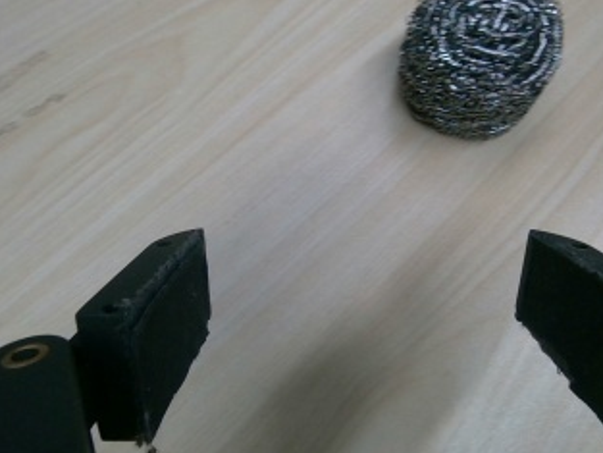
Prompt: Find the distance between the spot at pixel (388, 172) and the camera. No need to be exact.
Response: Looks like 17cm.

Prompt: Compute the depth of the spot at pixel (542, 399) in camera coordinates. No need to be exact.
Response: Somewhere near 14cm.

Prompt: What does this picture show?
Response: A shiny metal scouring pad sits on a light wooden surface, with the black fingers of an open gripper in the foreground.

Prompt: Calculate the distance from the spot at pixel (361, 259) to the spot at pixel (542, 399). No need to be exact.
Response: They're about 8cm apart.

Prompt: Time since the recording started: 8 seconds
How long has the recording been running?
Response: The recording has been running for 8 seconds.

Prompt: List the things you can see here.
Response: Metal scouring pad, wooden surface, black gripper fingers

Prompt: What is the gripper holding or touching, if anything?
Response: Nothing

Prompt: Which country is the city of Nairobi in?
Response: Nairobi is in Kenya.

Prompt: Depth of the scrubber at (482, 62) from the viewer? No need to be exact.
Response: That's 14cm.

